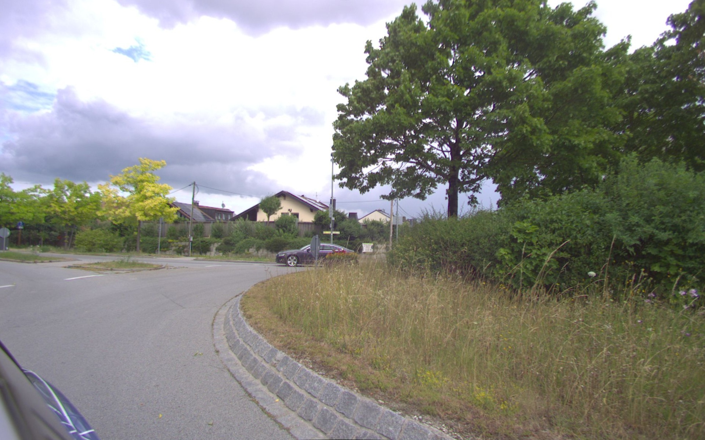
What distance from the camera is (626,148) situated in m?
11.8

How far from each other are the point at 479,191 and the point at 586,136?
2696 mm

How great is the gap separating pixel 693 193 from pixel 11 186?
158ft

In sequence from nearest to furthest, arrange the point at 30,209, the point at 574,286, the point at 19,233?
the point at 574,286 < the point at 30,209 < the point at 19,233

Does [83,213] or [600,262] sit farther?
[83,213]

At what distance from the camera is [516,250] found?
5.96 meters

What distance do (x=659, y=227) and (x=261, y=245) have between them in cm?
2830

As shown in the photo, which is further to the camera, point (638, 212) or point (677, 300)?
point (638, 212)

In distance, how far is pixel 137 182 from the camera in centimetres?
2745

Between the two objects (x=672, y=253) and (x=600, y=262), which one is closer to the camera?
(x=672, y=253)

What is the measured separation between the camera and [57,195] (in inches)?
1208

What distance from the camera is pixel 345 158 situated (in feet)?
34.6

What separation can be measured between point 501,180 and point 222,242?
2450 cm

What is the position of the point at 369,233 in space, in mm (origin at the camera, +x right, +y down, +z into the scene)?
(2038, 1256, 32498)

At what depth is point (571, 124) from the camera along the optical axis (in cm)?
817

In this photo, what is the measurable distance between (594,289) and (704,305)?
1.21 metres

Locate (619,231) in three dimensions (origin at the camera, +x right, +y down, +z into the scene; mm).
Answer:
(3814, 173, 5129)

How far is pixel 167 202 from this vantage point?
27888 mm

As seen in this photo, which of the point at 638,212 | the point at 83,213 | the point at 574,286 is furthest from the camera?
the point at 83,213

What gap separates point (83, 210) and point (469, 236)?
3554 cm

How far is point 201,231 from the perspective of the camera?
115 feet

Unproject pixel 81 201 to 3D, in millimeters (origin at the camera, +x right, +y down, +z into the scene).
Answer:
(-23200, -1436, 32033)

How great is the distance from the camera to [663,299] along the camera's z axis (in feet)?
16.3
